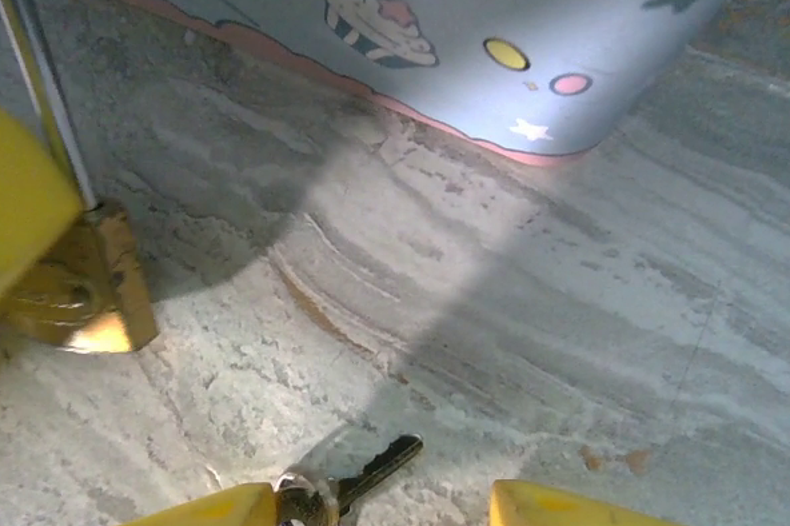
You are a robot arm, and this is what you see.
Query: Coming at the marble at [619, 322] from the side opposite the gripper: is that from the left or right in the image?
Result: Right.
Query: Cutting a strip off one side of this photo to lose the key at [362, 478] but keep the marble at [619, 322], which side should I cut, right or left?
Result: Left.
